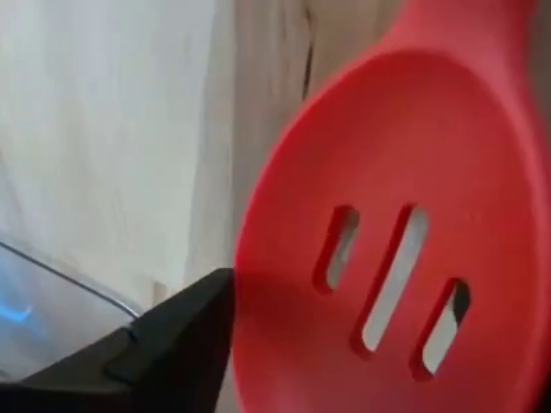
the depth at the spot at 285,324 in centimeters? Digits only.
9.5
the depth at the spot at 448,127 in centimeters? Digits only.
6.6
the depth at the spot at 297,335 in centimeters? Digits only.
9.3
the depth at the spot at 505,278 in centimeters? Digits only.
6.2
